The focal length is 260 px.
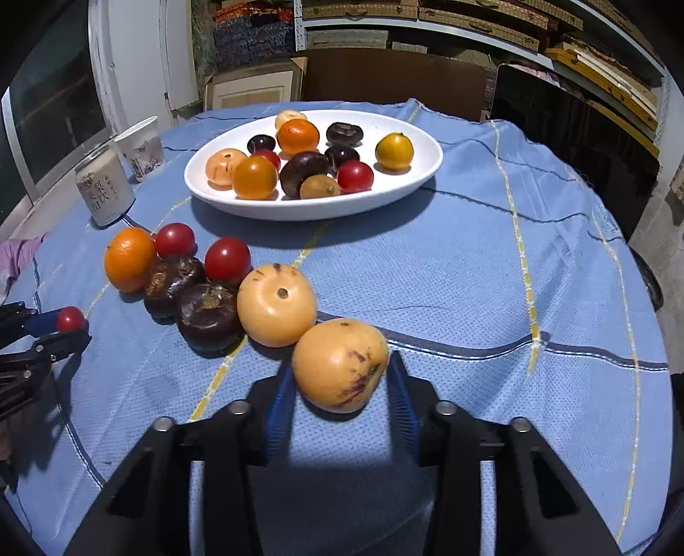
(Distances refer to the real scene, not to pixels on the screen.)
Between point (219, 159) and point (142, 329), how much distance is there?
0.532 ft

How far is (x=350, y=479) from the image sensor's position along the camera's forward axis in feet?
0.308

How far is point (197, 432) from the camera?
6.7cm

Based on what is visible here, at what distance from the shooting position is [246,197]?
18.8 centimetres

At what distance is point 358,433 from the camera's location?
0.108 m

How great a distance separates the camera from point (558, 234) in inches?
7.05

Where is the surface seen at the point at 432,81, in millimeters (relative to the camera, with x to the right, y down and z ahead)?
(377, -894, 808)

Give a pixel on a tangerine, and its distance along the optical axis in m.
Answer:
[128,259], 0.128 m

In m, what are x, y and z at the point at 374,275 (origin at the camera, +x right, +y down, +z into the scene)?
(0.019, -0.010, 0.164)

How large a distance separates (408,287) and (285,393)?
0.323ft

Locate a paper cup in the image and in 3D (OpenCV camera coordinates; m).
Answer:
(141, 146), at (-0.274, -0.197, 0.236)

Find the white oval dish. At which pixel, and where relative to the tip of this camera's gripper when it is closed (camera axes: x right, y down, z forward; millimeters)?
[411,180], offset (45, -113, 37)

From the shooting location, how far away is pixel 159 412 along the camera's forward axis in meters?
0.107

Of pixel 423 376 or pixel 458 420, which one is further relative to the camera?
pixel 423 376

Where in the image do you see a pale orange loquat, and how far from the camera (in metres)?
(340, 366), 0.093 metres

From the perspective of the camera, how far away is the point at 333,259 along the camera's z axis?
172 mm

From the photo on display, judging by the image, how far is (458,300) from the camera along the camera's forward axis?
152mm

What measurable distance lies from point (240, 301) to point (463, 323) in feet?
0.403

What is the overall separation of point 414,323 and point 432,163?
14.8cm

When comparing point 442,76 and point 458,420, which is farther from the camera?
point 442,76

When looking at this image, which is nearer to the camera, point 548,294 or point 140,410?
point 140,410
